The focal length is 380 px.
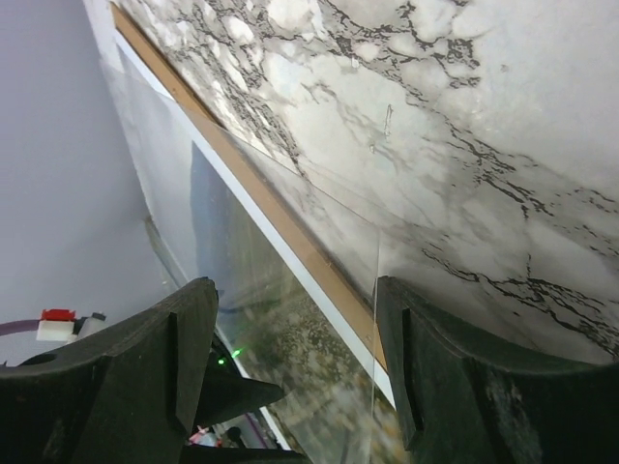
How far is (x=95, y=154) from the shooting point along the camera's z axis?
508 millimetres

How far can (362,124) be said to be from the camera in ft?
0.418

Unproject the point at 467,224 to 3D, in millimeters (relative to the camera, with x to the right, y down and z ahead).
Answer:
(45, -3, 109)

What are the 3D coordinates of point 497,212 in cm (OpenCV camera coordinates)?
(4.9, -0.6, 10.0)

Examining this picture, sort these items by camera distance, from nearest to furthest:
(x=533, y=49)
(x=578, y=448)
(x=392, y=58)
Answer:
(x=578, y=448) → (x=533, y=49) → (x=392, y=58)

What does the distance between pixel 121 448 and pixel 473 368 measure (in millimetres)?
68

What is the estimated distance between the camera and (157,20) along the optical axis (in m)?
0.236

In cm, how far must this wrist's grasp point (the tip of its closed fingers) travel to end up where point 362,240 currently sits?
3.2

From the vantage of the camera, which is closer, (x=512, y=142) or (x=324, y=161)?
(x=512, y=142)

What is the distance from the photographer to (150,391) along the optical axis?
3.39 inches

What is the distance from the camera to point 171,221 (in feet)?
1.430

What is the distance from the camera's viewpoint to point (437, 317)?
96 millimetres

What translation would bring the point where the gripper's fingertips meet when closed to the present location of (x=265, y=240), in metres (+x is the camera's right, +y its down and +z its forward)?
(-0.022, -0.016, 0.081)

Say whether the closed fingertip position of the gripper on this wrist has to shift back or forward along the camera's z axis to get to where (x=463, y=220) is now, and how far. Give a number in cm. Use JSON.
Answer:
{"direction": "back", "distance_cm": 3.9}

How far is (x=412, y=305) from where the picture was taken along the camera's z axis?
0.106 meters

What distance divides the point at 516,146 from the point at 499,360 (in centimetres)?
5.0

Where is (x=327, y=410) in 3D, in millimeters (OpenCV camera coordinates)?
(10, 120, 256)

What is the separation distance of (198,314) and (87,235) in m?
0.541

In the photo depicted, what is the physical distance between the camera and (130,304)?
2.284 feet

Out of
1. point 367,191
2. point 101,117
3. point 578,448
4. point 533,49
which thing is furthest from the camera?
point 101,117

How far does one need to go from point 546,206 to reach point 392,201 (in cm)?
5.1

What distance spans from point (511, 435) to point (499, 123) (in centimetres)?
6.8

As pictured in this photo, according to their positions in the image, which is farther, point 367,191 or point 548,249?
point 367,191

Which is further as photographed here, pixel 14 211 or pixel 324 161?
pixel 14 211

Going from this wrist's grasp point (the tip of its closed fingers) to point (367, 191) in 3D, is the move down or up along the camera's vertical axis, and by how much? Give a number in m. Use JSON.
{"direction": "up", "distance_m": 0.035}

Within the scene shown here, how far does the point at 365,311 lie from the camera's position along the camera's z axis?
6.61 inches
